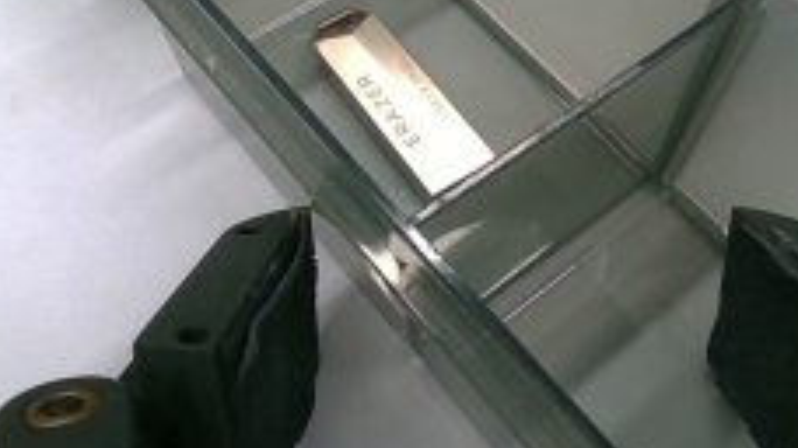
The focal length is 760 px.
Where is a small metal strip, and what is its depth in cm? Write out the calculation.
Location: (439, 152)
Edge pixels: (371, 121), (428, 74)
Span in pixels = sqrt((428 - 371)**2 + (121 - 74)**2) = 74 px
Actual span ~ 1.2 cm
Distance from the camera = focal length * actual span / span in pixels = 760 * 1.2 / 74 = 12.3 cm
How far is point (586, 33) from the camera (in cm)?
11.2
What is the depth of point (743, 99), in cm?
9.3
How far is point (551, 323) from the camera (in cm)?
10.9
